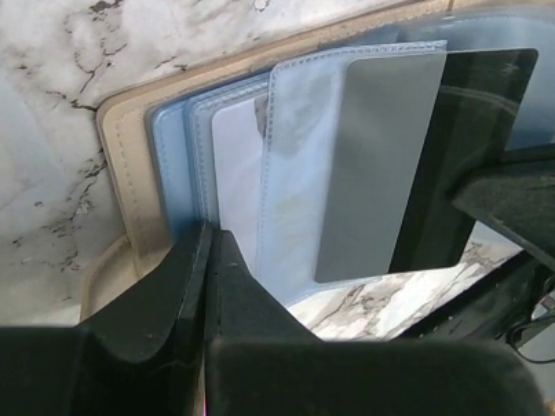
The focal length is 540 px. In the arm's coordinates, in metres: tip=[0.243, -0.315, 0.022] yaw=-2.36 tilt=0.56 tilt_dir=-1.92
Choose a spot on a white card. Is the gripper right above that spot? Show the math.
White card: pixel (236, 170)
Spot straight below the gripper: (191, 223)
Error right in the image ≈ 0.011 m
Error up in the image ≈ 0.021 m
Image right, in the arm's axes = (cos(yaw), sin(yaw)) = (cos(-2.36), sin(-2.36)) = (-0.710, -0.704)
Image up, in the arm's axes = (-sin(yaw), cos(yaw)) = (0.704, -0.710)
Move = error right * image right + error up * image up = 0.011 * (-0.710, -0.704) + 0.021 * (0.704, -0.710) = (0.007, -0.023) m
Target = tip + move = (0.243, -0.315) + (0.007, -0.023) = (0.250, -0.338) m
Distance to move = sqrt(0.007^2 + (-0.023)^2) = 0.024 m
Lined up (within 0.02 m)? 0.024 >= 0.02, so no
